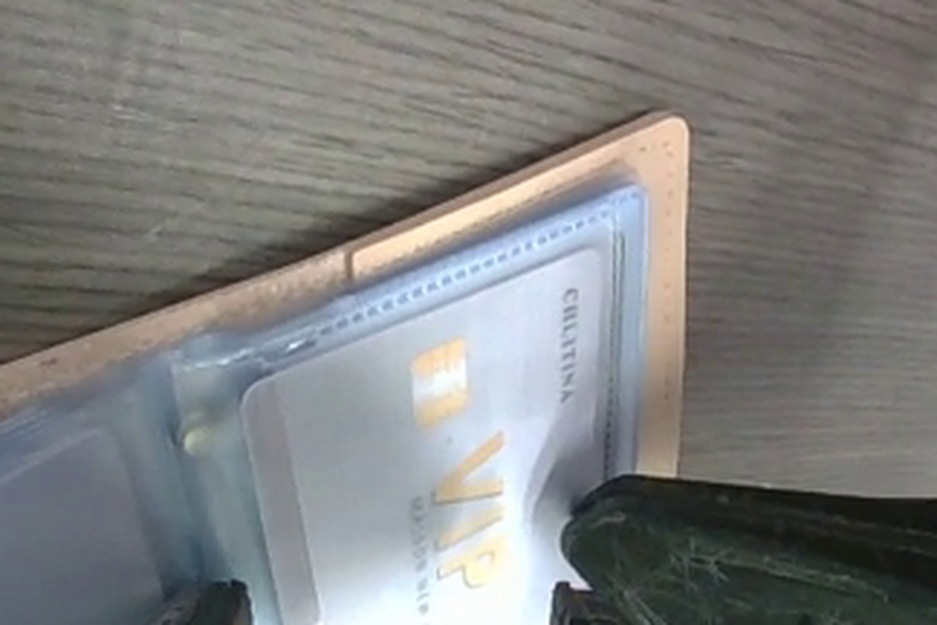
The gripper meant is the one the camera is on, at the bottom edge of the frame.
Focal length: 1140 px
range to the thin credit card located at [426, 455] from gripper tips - 2.1 cm.
